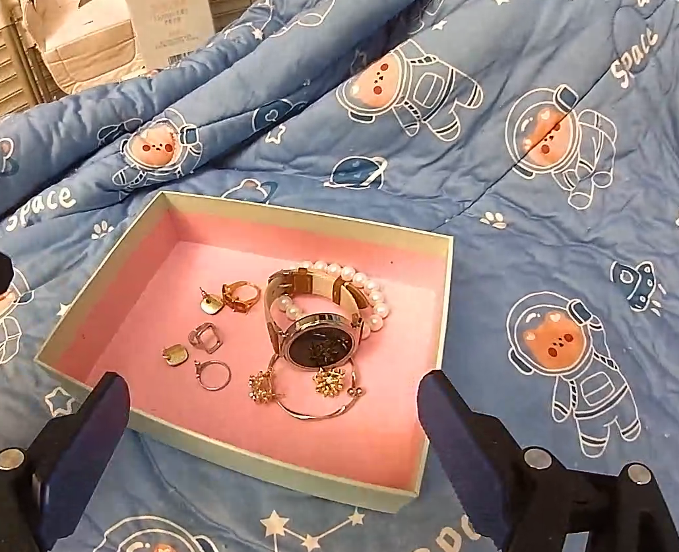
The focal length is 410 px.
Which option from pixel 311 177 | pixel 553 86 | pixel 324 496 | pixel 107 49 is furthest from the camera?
pixel 107 49

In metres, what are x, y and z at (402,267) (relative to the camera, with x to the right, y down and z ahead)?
(0.041, -0.005, 0.261)

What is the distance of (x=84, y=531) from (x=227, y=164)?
316 mm

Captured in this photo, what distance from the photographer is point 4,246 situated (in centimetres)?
24.7

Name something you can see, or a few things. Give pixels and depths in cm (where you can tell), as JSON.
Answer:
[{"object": "earring", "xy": [211, 304], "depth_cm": 25.5}, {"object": "blue space-print quilt", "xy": [569, 55], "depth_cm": 24.6}, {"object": "gold charms", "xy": [330, 381], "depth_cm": 22.1}, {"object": "pearl bracelet", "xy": [369, 291]}, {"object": "pink-lined box", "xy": [435, 259], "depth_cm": 24.8}, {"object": "watch", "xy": [319, 345], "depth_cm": 21.3}]

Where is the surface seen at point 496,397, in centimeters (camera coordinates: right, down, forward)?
(9.2, 6.9, 21.4)

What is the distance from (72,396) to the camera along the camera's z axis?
0.646 feet

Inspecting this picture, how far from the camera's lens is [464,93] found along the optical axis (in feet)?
0.92

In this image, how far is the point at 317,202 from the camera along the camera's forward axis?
321mm

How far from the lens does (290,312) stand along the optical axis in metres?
0.25

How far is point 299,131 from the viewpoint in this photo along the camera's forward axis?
32.9 centimetres

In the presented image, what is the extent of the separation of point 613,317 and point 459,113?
0.19 meters

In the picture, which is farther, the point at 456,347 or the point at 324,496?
the point at 456,347

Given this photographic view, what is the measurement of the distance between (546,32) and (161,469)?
0.39m

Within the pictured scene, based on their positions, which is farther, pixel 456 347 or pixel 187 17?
pixel 187 17

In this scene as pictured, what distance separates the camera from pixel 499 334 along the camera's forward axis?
242 mm

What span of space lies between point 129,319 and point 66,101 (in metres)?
0.22

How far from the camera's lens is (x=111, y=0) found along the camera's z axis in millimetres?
879
